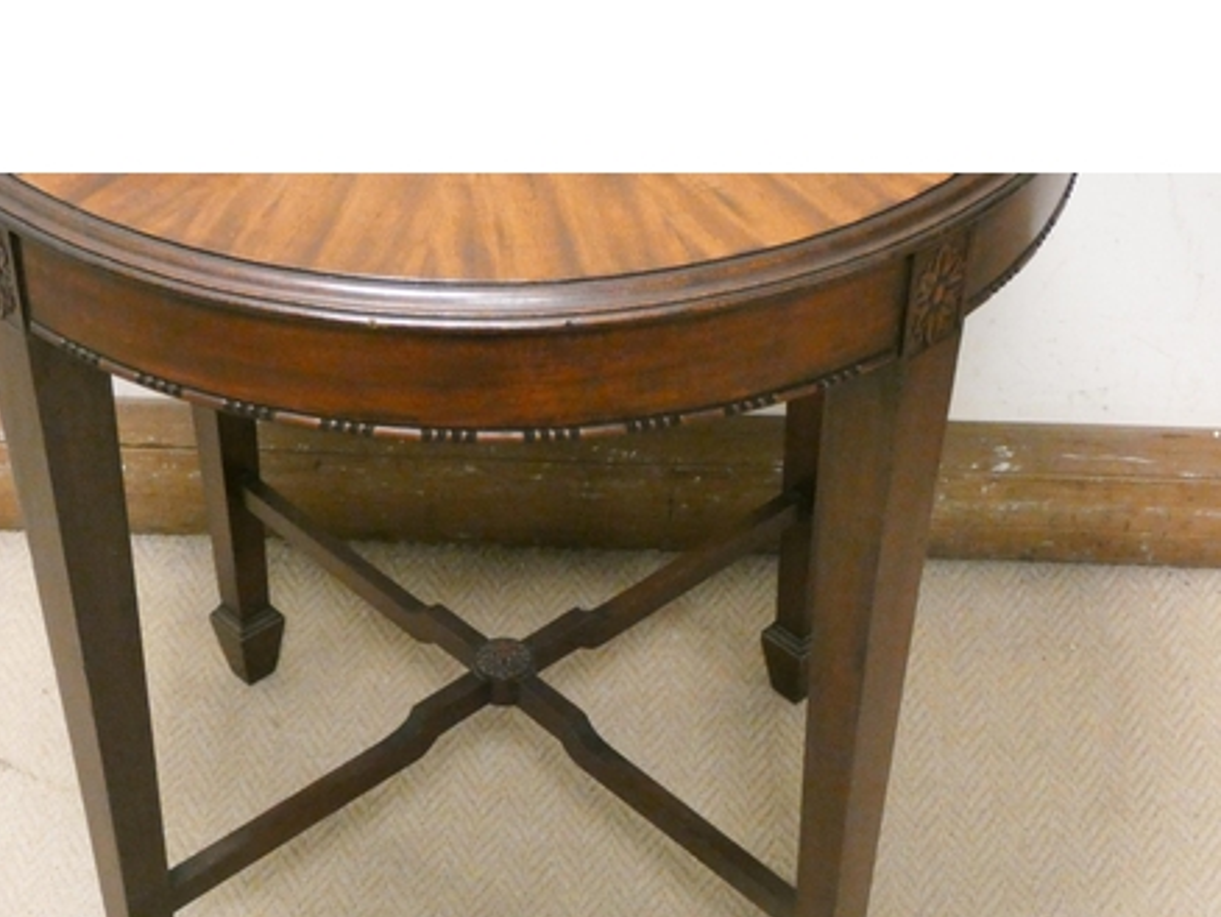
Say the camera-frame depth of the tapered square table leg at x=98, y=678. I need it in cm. Somewhere near 185.1 cm.
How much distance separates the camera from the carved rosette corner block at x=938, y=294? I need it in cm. The depth is 160.2 cm.
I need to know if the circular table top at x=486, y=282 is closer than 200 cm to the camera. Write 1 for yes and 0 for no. 1
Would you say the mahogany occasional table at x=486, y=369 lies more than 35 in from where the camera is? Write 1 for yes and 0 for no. 1
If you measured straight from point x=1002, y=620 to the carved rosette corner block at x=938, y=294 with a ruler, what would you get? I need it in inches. They're about 40.4 in apart.
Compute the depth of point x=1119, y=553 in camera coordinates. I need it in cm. 265.9 cm.
